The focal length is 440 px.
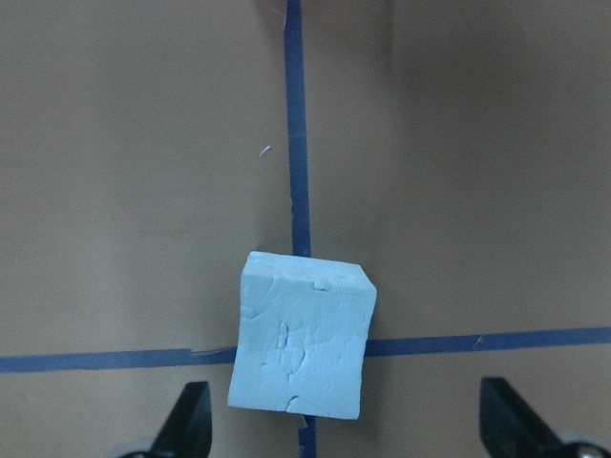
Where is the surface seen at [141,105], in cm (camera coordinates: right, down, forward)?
(-8.9, -6.7, 23.6)

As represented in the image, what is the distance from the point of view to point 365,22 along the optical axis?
0.234m

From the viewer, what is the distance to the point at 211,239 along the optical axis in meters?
0.245

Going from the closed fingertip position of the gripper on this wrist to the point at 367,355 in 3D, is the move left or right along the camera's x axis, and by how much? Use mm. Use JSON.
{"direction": "right", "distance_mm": 22}

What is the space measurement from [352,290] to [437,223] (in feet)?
0.276

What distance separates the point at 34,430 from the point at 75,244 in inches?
4.42

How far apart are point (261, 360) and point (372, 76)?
6.16 inches

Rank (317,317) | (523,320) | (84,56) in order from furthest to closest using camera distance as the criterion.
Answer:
(523,320) > (84,56) > (317,317)

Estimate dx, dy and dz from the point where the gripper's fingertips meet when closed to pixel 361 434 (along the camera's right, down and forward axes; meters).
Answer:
(0.019, 0.063, 0.101)

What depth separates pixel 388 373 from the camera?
0.844 ft

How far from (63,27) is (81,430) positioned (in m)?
0.223

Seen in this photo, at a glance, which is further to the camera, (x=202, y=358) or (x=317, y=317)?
(x=202, y=358)

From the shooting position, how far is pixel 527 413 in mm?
119

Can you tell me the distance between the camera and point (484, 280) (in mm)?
253

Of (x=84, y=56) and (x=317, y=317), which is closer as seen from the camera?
(x=317, y=317)

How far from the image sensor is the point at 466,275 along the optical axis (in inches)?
9.93

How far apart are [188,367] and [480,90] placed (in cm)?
22.4

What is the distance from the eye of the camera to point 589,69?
0.791ft

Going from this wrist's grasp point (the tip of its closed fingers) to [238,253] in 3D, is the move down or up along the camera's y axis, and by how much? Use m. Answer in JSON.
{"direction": "up", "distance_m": 0.045}

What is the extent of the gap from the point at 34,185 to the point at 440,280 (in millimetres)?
230

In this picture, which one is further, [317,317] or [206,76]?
[206,76]

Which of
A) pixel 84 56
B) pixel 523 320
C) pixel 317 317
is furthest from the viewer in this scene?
pixel 523 320

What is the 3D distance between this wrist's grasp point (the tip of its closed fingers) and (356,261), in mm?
99

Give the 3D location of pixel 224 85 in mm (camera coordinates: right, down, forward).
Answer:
(-44, -78, 236)

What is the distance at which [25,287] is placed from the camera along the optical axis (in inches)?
9.64

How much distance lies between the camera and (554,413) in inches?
10.36

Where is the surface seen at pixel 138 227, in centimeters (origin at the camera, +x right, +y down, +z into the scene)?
(-9.3, -0.2, 24.3)
